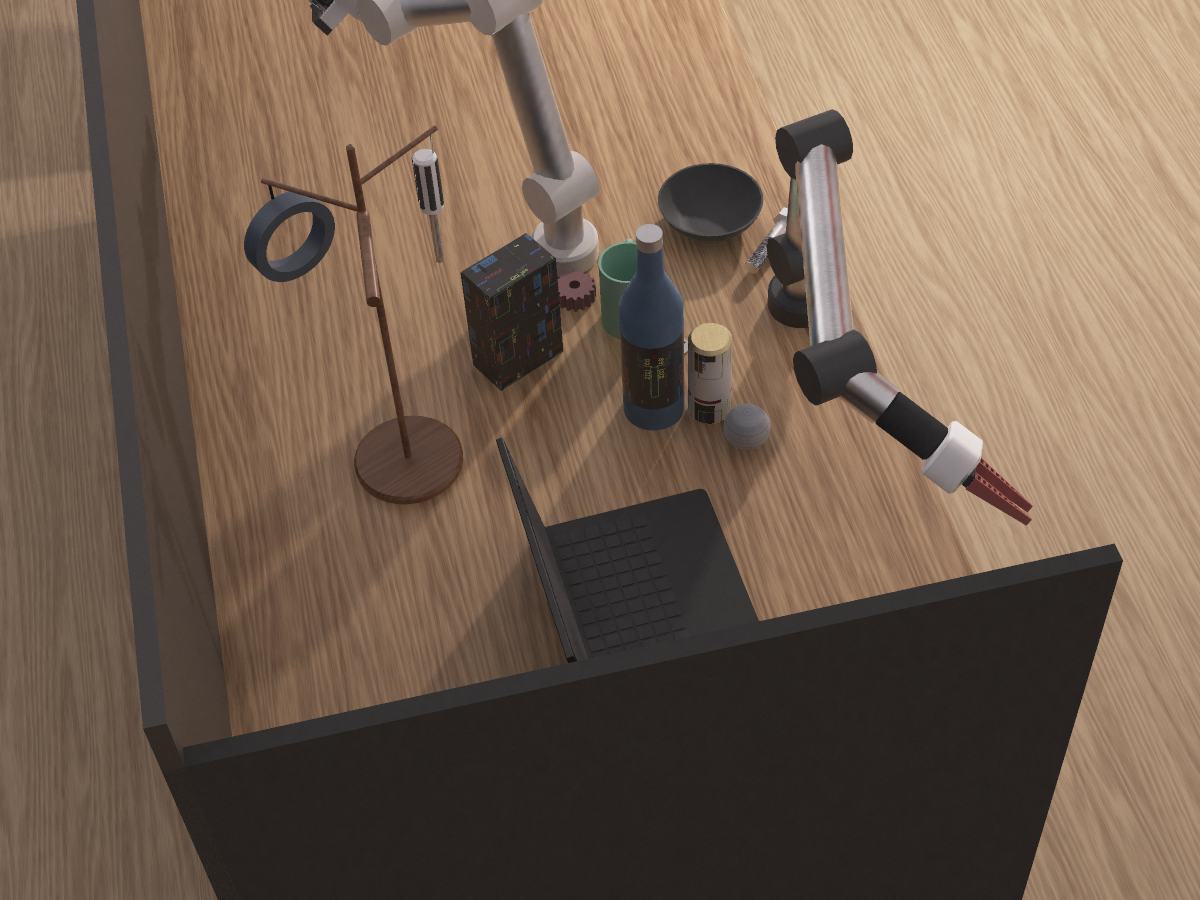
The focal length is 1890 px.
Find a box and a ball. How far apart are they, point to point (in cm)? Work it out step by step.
Box: at (513, 311), depth ≈ 230.2 cm
Ball: at (747, 426), depth ≈ 226.9 cm
Gap in the image plane ≈ 31.5 cm
Depth gap = 230.2 - 226.9 = 3.3 cm
Total distance = √(gap in the image plane² + depth gap²) = √(31.5² + 3.3²) = 31.7 cm
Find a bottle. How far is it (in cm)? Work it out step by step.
Pixel: (652, 339)
Edges: (620, 327), (683, 327)
Size in the image = 683 - 620 = 63 px
True size ≈ 7.4 cm
Depth = focal length · true size / size in the image = 1890 · 7.4 / 63 = 222.0 cm
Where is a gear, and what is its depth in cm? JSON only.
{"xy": [576, 290], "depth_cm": 246.1}
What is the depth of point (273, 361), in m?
2.434
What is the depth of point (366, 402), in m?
2.384
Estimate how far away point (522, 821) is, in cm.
186.4
